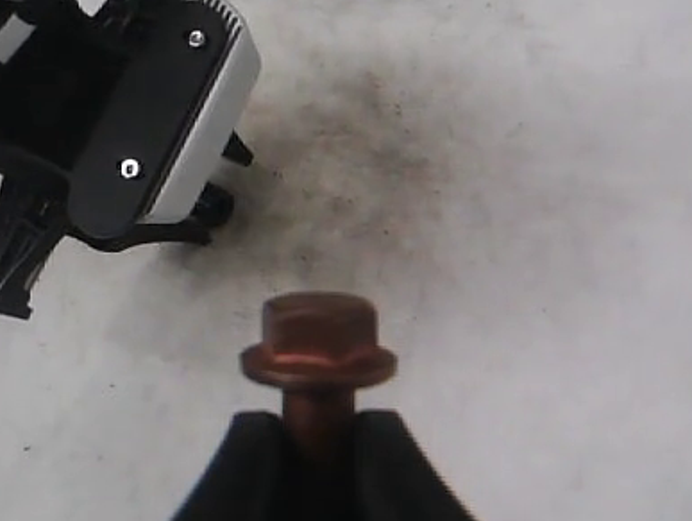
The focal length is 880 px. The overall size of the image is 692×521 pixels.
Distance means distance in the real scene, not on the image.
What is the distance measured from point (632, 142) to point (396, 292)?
0.113 metres

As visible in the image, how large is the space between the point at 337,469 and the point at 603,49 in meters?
0.315

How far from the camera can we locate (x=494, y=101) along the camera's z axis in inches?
15.25

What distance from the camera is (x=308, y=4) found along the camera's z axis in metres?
0.442

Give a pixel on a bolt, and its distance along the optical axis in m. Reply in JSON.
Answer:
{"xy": [320, 342], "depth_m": 0.105}

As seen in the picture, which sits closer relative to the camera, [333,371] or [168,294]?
[333,371]

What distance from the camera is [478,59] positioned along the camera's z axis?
1.305ft

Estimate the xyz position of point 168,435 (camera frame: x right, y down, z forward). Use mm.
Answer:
(-76, 75, 378)

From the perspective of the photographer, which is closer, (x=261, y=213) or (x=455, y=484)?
(x=455, y=484)

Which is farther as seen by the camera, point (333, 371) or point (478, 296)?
point (478, 296)

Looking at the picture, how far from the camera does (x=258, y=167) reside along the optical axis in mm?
415

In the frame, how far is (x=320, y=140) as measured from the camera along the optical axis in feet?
1.343

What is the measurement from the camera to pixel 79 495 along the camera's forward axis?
381 millimetres

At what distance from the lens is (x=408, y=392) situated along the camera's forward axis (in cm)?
35.2

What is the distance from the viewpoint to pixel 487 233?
366 millimetres

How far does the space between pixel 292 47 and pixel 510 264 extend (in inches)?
6.39

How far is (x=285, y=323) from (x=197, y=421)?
282mm

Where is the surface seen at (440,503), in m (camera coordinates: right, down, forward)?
(0.010, 0.025, 0.092)
